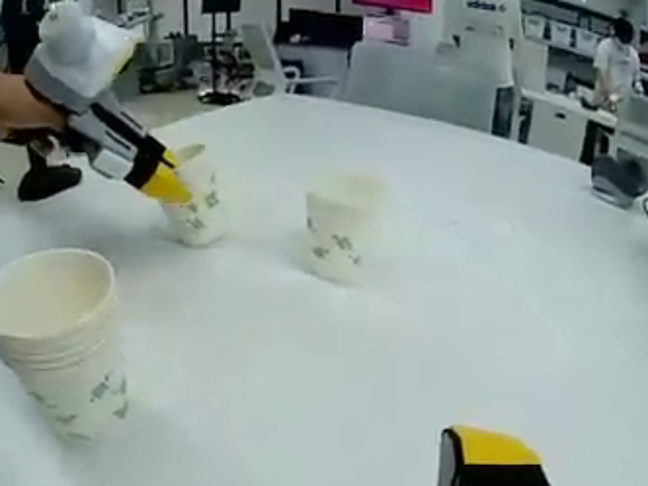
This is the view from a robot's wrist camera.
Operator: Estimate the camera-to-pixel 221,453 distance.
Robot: Roughly 216 millimeters.
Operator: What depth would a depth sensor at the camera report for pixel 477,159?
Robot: Around 804 millimeters.
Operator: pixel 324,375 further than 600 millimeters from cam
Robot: No
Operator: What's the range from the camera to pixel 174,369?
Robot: It's roughly 266 millimeters from the lens.
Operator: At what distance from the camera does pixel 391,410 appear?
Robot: 262 millimeters from the camera.
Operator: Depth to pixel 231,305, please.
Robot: About 338 millimeters from the camera.
